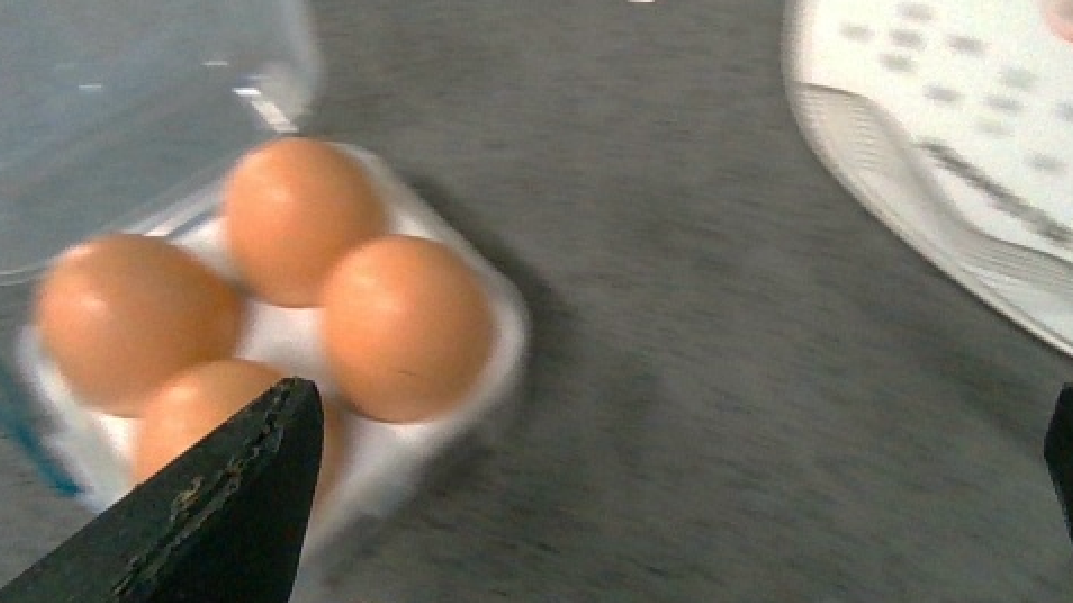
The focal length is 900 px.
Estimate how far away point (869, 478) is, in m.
0.237
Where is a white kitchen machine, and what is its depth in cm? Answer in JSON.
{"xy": [1053, 16], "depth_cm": 19.2}
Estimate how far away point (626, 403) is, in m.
0.253
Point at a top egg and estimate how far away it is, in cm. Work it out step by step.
Location: (304, 203)
Edge pixels: (240, 273), (349, 157)
Size in pixels = √((349 − 240)² + (273 − 157)²) = 159 px
True size ≈ 4.1 cm
Depth = focal length × true size / size in pixels = 900 × 4.1 / 159 = 23.2 cm
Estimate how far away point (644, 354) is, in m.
0.263
